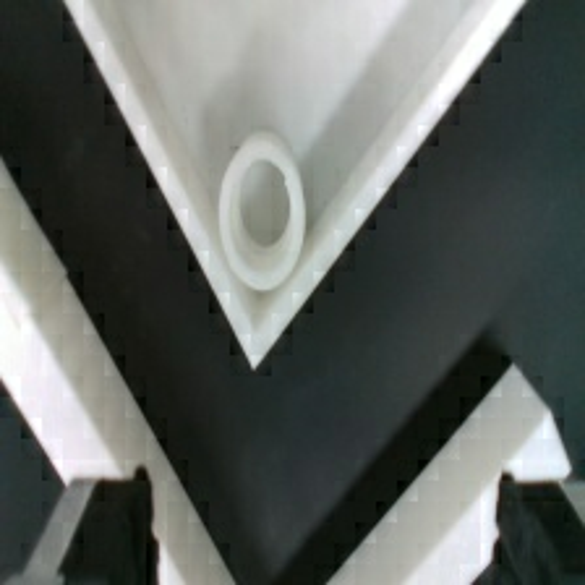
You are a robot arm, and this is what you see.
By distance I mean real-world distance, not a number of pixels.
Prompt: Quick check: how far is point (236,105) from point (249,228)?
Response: 3.1 cm

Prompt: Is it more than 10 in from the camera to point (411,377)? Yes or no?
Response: no

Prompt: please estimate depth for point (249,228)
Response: 18.6 cm

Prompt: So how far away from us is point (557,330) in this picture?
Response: 20.2 cm

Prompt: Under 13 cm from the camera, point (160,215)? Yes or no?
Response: no

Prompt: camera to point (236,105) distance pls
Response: 17.9 cm

